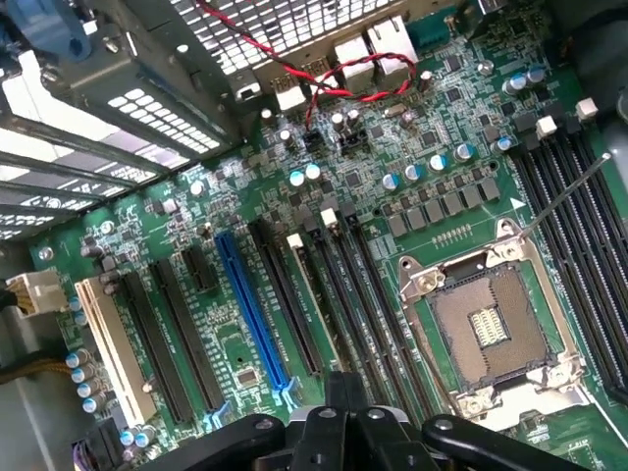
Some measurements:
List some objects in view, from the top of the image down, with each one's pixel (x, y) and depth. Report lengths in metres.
cylindrical capacitor: [516, 83]; 0.197 m
cylindrical capacitor: [338, 120]; 0.201 m
cylindrical capacitor: [464, 152]; 0.199 m
cylindrical capacitor: [438, 163]; 0.200 m
cylindrical capacitor: [412, 173]; 0.202 m
cylindrical capacitor: [391, 182]; 0.203 m
black PCI express slot: [586, 242]; 0.197 m
cylindrical capacitor: [87, 251]; 0.213 m
green computer motherboard: [285, 256]; 0.217 m
black PCI express slot: [272, 258]; 0.207 m
black PCI express slot: [162, 272]; 0.212 m
blue PCI express slot: [247, 298]; 0.208 m
black RAM slot: [363, 350]; 0.210 m
black PCI express slot: [158, 354]; 0.217 m
cylindrical capacitor: [79, 356]; 0.221 m
cylindrical capacitor: [84, 372]; 0.220 m
beige PCI slot: [127, 380]; 0.210 m
cylindrical capacitor: [85, 390]; 0.219 m
cylindrical capacitor: [92, 404]; 0.218 m
cylindrical capacitor: [147, 435]; 0.218 m

